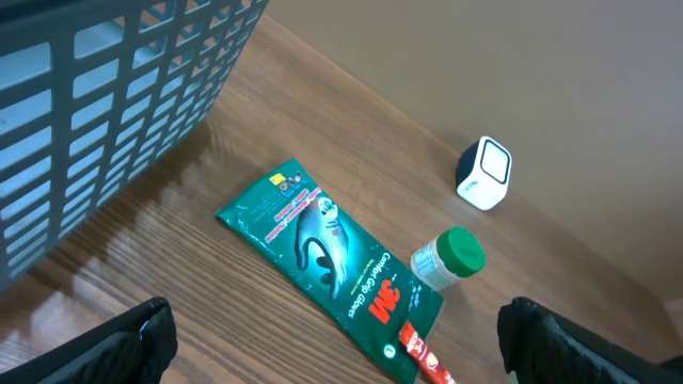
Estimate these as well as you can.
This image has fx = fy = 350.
Horizontally speaking, is the bottle right of the tool tip? yep
Horizontally speaking, is the pack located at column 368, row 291 right of the tool tip? yep
Horizontally speaking, is the grey grid right of the tool tip? nope
30 cm forward along the gripper axis — would that still leave it short of the grey grid? nope
Tell me the distance from the camera to the bottle. No need to be exact. 44 cm
